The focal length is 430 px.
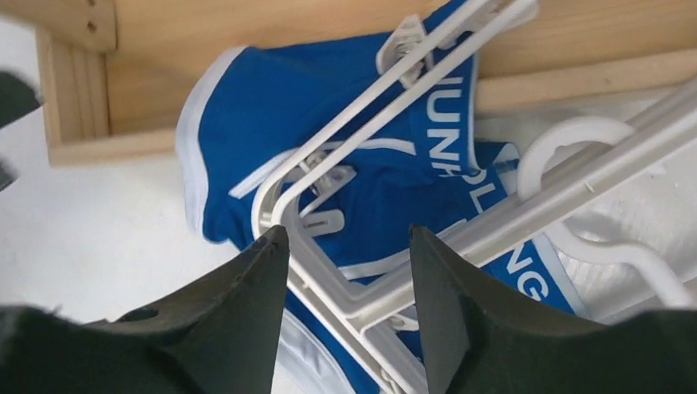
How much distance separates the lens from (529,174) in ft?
0.695

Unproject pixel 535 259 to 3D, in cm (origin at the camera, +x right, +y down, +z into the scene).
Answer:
(11.8, 3.9, 26.8)

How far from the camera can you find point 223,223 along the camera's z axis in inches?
12.53

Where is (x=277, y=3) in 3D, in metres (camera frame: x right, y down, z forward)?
(-0.052, -0.141, 0.305)

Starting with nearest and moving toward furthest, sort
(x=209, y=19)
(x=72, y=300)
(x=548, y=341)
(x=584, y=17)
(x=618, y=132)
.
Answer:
(x=548, y=341), (x=618, y=132), (x=584, y=17), (x=209, y=19), (x=72, y=300)

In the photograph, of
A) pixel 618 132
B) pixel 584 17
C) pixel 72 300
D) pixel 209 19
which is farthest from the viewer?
pixel 72 300

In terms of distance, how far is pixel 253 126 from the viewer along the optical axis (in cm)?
26.2

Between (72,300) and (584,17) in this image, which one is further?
(72,300)

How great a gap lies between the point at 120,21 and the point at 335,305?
29.9cm

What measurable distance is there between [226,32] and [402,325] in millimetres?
251

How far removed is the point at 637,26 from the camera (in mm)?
235

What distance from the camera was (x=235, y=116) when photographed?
0.265 meters

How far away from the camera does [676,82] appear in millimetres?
196

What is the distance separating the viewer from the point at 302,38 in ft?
0.988

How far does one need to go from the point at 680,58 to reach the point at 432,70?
113mm

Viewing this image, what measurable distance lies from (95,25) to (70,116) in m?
0.076

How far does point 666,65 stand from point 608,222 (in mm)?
100

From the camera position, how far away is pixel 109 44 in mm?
348

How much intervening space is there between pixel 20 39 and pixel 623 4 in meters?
0.503

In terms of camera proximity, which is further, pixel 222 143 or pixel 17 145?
pixel 17 145

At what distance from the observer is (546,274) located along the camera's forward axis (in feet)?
0.877

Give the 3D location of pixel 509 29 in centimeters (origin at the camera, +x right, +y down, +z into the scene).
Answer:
(10.0, -10.5, 26.0)

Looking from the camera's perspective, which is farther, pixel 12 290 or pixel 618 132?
pixel 12 290
